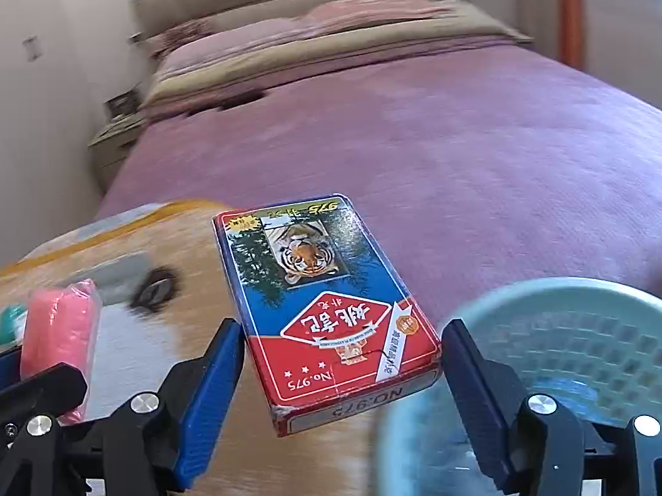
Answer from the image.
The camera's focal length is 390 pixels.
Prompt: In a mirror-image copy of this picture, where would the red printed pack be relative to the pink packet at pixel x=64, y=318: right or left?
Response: left

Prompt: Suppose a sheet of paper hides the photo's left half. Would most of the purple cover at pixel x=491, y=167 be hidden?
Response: no

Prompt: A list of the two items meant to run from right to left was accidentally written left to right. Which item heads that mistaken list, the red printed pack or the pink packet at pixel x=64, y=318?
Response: the pink packet

